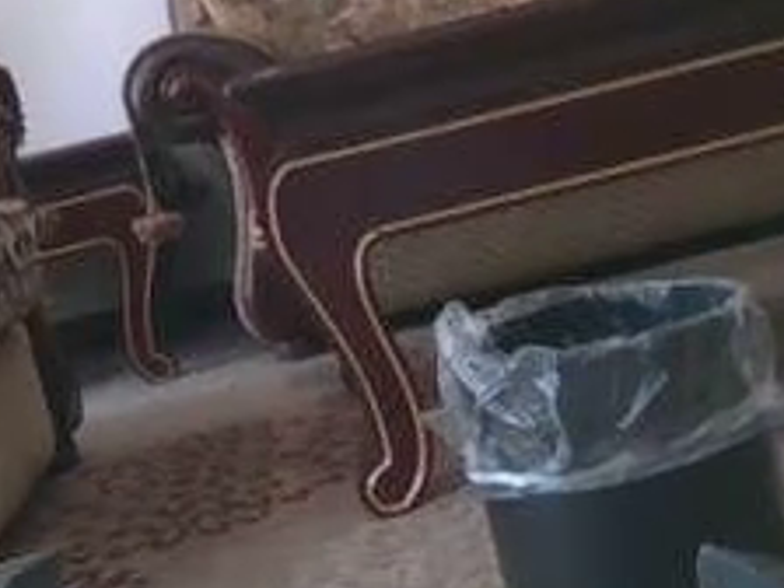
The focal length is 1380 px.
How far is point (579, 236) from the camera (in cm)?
263.5
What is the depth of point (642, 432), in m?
0.883
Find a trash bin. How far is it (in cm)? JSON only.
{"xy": [607, 407], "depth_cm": 88.3}
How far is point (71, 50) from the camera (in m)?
3.473
